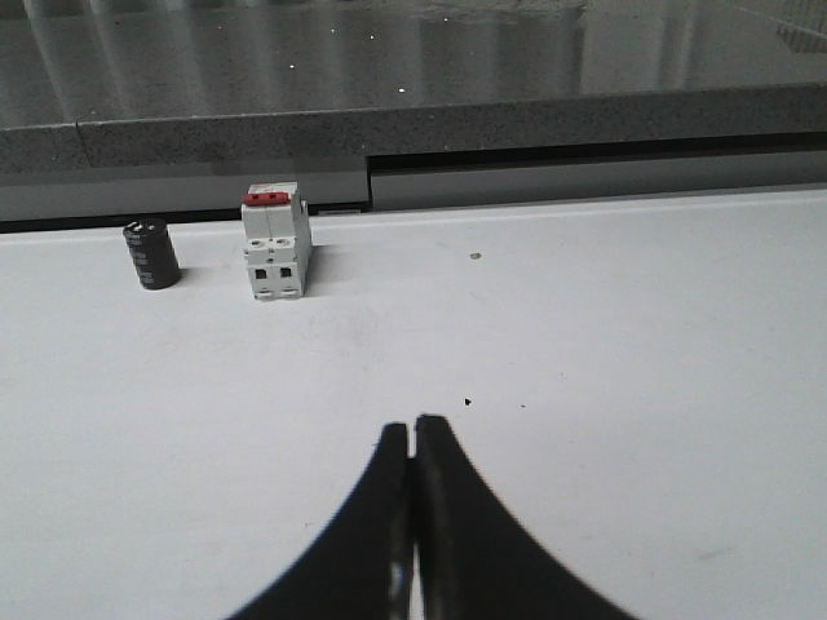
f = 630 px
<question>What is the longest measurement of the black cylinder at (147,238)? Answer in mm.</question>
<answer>Approx. 52mm</answer>
